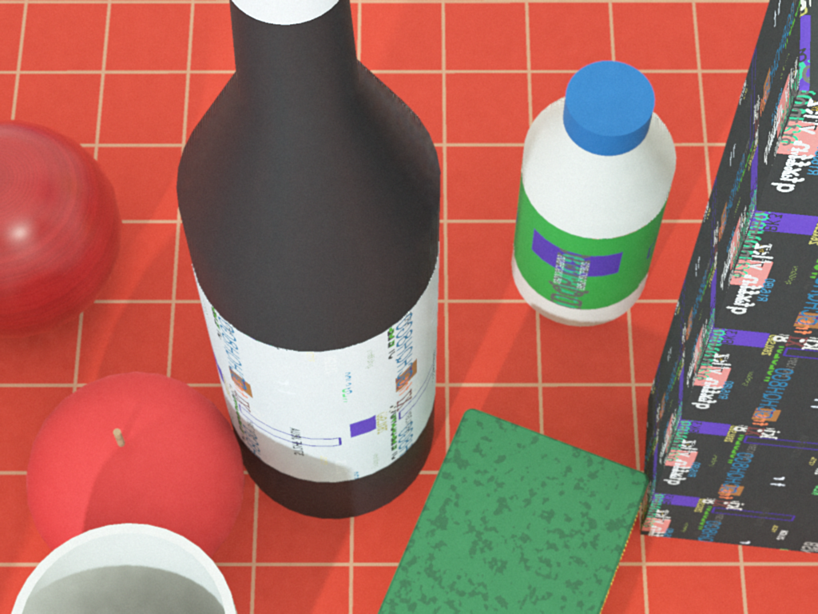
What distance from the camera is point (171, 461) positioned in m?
0.595

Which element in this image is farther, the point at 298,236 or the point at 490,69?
the point at 490,69

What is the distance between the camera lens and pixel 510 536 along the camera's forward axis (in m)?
0.614

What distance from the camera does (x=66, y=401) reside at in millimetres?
615

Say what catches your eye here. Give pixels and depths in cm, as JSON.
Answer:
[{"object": "bottle", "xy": [592, 197], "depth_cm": 61.0}]

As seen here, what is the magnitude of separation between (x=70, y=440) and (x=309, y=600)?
0.358 feet

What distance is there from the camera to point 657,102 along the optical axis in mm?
737

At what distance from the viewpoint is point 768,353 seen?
0.503 meters

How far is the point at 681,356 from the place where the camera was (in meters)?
0.570

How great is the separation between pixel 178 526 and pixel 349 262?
154 mm

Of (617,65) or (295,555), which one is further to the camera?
(295,555)

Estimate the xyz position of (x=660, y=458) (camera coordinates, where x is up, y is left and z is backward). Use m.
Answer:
(-0.052, -0.086, -0.607)

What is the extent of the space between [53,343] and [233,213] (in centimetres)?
23.3

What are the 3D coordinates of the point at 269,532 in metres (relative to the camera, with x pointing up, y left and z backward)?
(-0.084, 0.052, -0.655)

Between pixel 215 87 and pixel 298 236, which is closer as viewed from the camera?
pixel 298 236

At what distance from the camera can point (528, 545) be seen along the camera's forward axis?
0.613 meters

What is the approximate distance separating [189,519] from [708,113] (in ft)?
0.936

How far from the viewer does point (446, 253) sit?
2.317 ft
